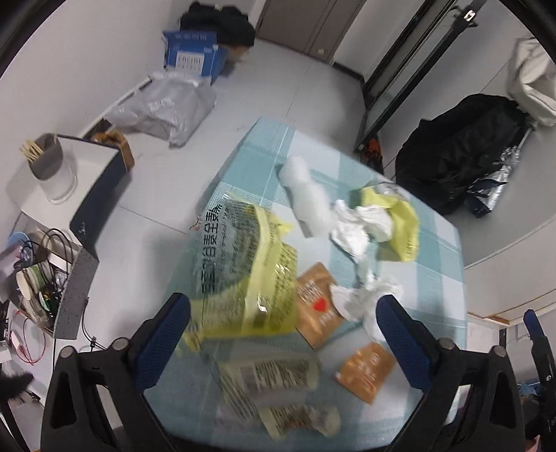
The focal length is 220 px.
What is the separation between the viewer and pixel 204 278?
17.1cm

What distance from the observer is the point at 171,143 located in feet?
2.518

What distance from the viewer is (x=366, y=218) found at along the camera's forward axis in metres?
0.233

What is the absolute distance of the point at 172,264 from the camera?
58.2cm

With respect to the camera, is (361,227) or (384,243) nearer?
(361,227)

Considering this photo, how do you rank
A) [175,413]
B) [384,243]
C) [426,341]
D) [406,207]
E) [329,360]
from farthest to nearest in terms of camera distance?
[384,243] > [406,207] > [329,360] > [175,413] > [426,341]

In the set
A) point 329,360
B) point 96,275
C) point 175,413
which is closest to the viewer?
point 175,413

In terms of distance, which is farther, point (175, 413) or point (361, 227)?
point (361, 227)

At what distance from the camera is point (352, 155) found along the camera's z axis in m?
1.110

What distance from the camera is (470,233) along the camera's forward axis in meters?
0.443

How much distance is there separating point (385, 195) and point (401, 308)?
196 mm

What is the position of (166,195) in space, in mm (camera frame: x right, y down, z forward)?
(-368, -102, 669)

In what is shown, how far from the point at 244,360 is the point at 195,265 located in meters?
0.093

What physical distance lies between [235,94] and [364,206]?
3.726 ft

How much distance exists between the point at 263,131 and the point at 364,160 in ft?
3.092

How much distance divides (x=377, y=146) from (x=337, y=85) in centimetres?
91.9

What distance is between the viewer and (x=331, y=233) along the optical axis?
0.245 meters

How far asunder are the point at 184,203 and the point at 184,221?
0.067 m

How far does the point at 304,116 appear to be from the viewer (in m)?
1.146

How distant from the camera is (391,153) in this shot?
0.974 metres

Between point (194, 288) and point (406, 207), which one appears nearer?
point (194, 288)

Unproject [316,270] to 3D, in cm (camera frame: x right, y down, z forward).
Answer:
(3.9, 4.5, 22.2)

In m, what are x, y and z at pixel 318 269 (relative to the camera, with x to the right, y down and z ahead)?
(0.042, 0.044, 0.224)
